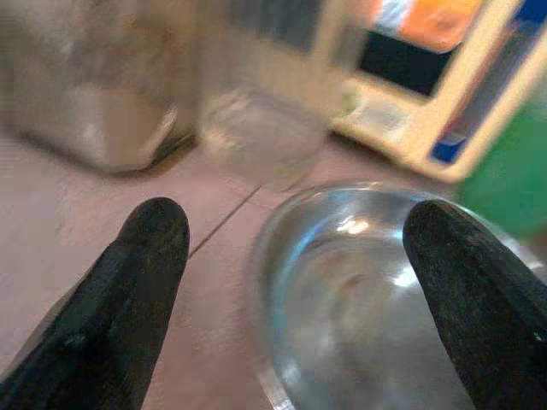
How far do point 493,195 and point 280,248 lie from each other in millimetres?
157

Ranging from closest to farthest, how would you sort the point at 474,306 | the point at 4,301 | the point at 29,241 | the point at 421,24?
1. the point at 474,306
2. the point at 4,301
3. the point at 29,241
4. the point at 421,24

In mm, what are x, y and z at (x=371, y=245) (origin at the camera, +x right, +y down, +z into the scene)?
(54, 22, 197)

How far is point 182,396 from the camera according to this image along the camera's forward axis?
0.130m

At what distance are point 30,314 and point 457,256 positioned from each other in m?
0.162

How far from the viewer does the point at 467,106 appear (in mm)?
208

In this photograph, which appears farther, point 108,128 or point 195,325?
point 108,128

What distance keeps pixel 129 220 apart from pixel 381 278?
14.3 centimetres

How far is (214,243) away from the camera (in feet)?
0.611

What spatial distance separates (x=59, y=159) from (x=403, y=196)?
0.209 meters

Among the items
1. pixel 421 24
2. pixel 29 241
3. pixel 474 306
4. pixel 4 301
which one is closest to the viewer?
pixel 474 306

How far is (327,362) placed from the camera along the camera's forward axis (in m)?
0.149

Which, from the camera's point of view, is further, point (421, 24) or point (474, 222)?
point (421, 24)

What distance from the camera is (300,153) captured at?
0.223 m

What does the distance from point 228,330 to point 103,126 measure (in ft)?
0.396

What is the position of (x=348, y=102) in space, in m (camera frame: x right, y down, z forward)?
(0.050, -0.074, 0.241)

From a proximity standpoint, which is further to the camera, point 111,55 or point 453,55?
point 453,55

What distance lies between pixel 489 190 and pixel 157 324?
0.769 feet

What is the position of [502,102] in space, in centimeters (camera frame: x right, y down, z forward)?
(13.2, -6.2, 20.0)

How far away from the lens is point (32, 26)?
151 mm

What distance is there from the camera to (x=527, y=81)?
0.189 m

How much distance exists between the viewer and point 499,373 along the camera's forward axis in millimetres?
64

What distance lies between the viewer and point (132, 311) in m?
0.063
